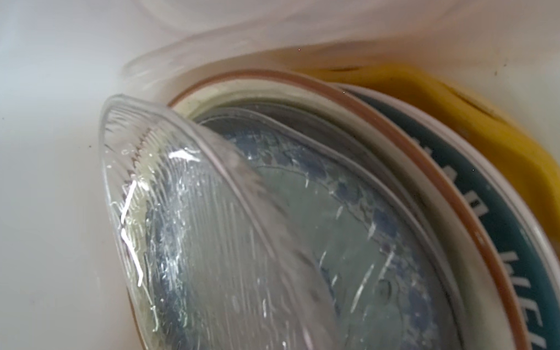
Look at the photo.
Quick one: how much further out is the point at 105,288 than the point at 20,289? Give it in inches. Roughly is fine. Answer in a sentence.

Taking the point at 20,289 as the reference, the point at 105,288 is farther away by 1in.

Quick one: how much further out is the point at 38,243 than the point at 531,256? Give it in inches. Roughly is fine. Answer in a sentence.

Taking the point at 531,256 as the reference, the point at 38,243 is farther away by 3in.

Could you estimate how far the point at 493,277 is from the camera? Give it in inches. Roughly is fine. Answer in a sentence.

From the look of it, the point at 493,277 is 4in from the camera.

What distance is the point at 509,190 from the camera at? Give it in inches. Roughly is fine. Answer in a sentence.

The estimated depth of the point at 509,190 from the camera is 4in.

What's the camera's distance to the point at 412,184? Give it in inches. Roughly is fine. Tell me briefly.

The point at 412,184 sits 4in from the camera.

